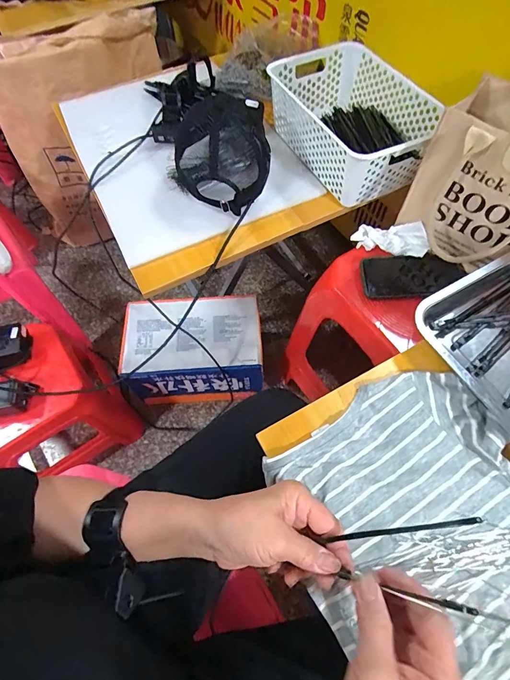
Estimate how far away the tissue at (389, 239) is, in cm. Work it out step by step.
Edges: (350, 240), (427, 236)
Real span ≈ 13.3 cm
Span in the image = √((427 - 350)² + (240 - 236)²) = 77 px
Focal length ≈ 360 px
Distance from the camera = focal length · real span / span in the image = 360 · 13.3 / 77 = 62.2 cm
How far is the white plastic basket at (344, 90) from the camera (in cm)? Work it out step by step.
Edges: (288, 57), (409, 185)
Real span ≈ 32.7 cm
Span in the image = √((409 - 288)² + (185 - 57)²) = 176 px
Distance from the camera = focal length · real span / span in the image = 360 · 32.7 / 176 = 66.9 cm
